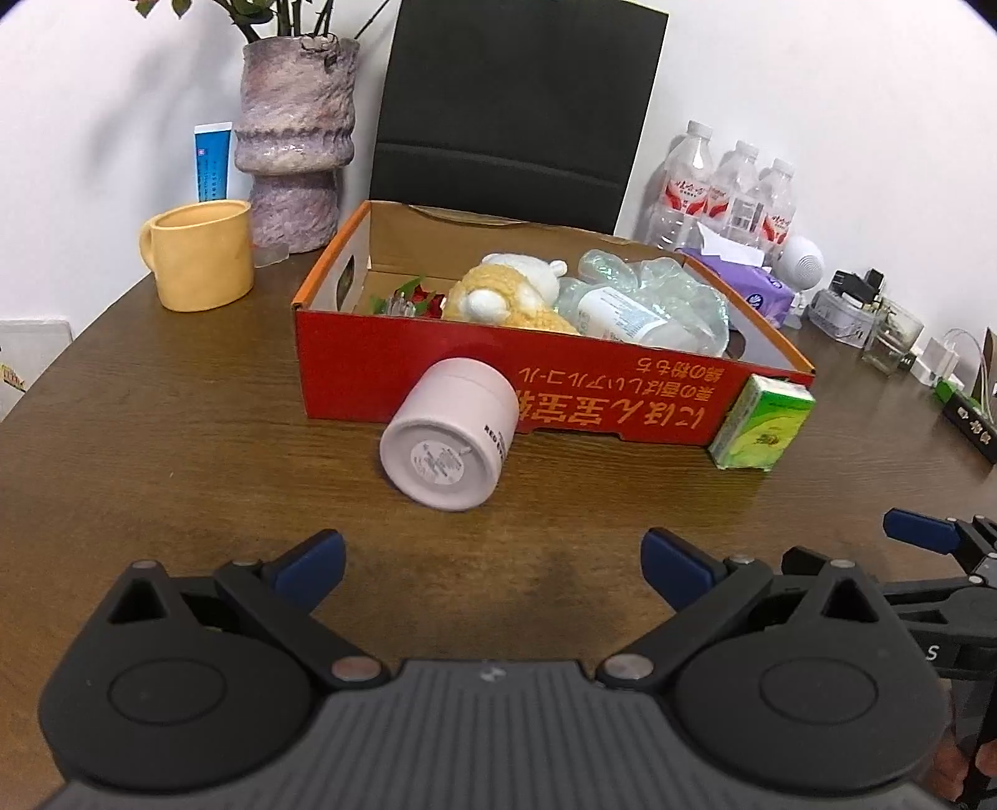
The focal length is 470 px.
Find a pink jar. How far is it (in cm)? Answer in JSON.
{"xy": [452, 443], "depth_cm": 19.6}
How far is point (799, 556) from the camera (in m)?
0.169
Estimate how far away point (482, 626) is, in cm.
17.7
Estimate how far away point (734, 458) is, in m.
0.279
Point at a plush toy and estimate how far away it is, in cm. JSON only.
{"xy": [518, 296], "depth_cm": 26.9}
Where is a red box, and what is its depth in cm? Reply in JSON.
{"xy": [549, 399], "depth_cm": 26.0}
